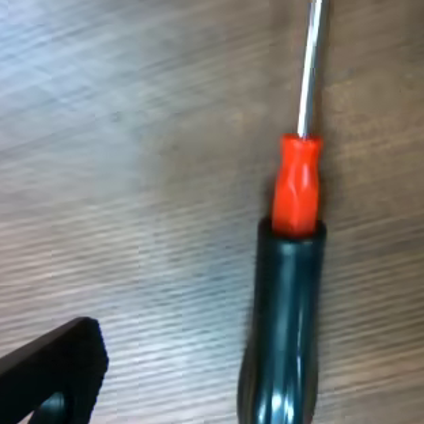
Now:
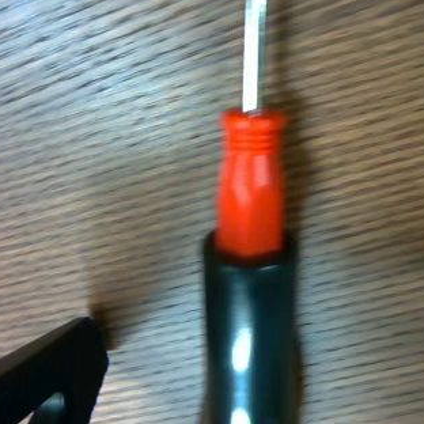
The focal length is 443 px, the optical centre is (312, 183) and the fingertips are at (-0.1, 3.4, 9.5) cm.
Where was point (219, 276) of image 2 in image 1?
[272, 248]
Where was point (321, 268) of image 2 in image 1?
[336, 248]
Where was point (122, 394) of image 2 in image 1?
[173, 351]
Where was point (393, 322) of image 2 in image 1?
[386, 289]
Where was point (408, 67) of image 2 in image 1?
[401, 108]
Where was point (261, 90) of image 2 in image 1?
[307, 119]
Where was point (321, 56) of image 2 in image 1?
[344, 99]
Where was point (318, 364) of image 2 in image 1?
[330, 323]
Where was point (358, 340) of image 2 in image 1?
[359, 303]
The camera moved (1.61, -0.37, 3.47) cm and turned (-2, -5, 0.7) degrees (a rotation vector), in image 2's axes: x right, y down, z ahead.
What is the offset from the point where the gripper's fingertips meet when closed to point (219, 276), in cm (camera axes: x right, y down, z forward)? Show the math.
Same point in image 1: (272, 248)
Lens distortion: small
With the camera's turn undone = (272, 248) rotated by (2, 5, -0.7) degrees = (312, 232)
Shift in x = 312 - 219 = 93 px
Pixels from centre = 312 - 312 = 0 px
Depth = (focal length · move right - pixels from centre · move ahead) / shift = (443 · 1.61 - 0 · 3.47) / 93 = (713.23 - 0) / 93 = 713.23 / 93 = 7.7 cm
Right of the camera = (x - centre x) · depth / focal length = (219 - 312) · 7.7 / 443 = -1.6 cm
Down from the camera = (y - centre y) · depth / focal length = (276 - 183) · 7.7 / 443 = 1.6 cm
From the fingertips = (right, down, depth) - fingertips = (-1.6, 1.6, 7.7) - (-0.1, 3.4, 9.5) = (-1.5, -1.8, -1.8) cm
Between the fingers? no
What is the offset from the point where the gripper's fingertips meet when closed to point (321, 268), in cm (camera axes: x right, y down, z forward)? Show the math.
Same point in image 1: (336, 248)
Lens distortion: small
With the camera's turn undone = (336, 248) rotated by (2, 5, -0.7) degrees = (376, 232)
Shift in x = 376 - 321 = 55 px
Pixels from centre = 376 - 312 = 64 px
Depth = (focal length · move right - pixels from centre · move ahead) / shift = (443 · 1.61 - 64 · 3.47) / 55 = (713.23 - 222.08) / 55 = 491.15 / 55 = 8.9 cm
Right of the camera = (x - centre x) · depth / focal length = (321 - 312) · 8.9 / 443 = 0.2 cm
Down from the camera = (y - centre y) · depth / focal length = (268 - 183) · 8.9 / 443 = 1.7 cm
From the fingertips = (right, down, depth) - fingertips = (0.2, 1.7, 8.9) - (-0.1, 3.4, 9.5) = (0.3, -1.7, -0.6) cm
Between the fingers? maybe
